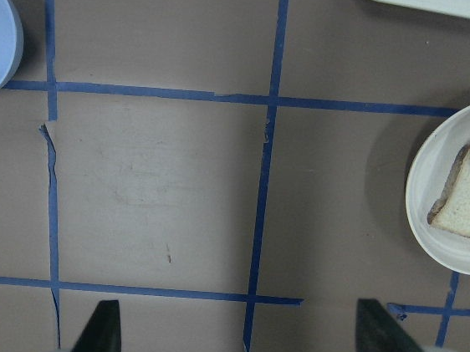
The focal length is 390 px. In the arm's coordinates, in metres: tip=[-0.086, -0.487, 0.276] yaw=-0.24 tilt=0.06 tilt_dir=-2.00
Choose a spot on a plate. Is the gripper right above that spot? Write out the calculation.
Plate: at (448, 247)
Going straight down, the gripper lands at: (220, 176)
Gap right in the picture ≈ 0.259 m
Gap up in the picture ≈ -0.085 m
Picture right, in the arm's axes = (cos(yaw), sin(yaw)) = (cos(-0.24), sin(-0.24)) = (0.971, -0.238)
Picture up, in the arm's axes = (-sin(yaw), cos(yaw)) = (0.238, 0.971)
Move = gap right · picture right + gap up · picture up = 0.259 · (0.971, -0.238) + (-0.085) · (0.238, 0.971) = (0.231, -0.144) m
Goal = tip + move = (-0.086, -0.487) + (0.231, -0.144) = (0.145, -0.631) m
Length of the move = √(0.231² + (-0.144)²) = 0.272 m
Lined up (within 0.02 m)? 0.272 ≥ 0.02, so no
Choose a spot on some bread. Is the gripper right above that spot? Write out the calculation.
Bread: at (448, 215)
Going straight down, the gripper lands at: (220, 176)
Gap right in the picture ≈ 0.247 m
Gap up in the picture ≈ -0.042 m
Picture right, in the arm's axes = (cos(yaw), sin(yaw)) = (cos(-0.24), sin(-0.24)) = (0.971, -0.238)
Picture up, in the arm's axes = (-sin(yaw), cos(yaw)) = (0.238, 0.971)
Move = gap right · picture right + gap up · picture up = 0.247 · (0.971, -0.238) + (-0.042) · (0.238, 0.971) = (0.230, -0.100) m
Goal = tip + move = (-0.086, -0.487) + (0.230, -0.100) = (0.144, -0.587) m
Length of the move = √(0.230² + (-0.100)²) = 0.251 m
Lined up (within 0.02 m)? 0.251 ≥ 0.02, so no
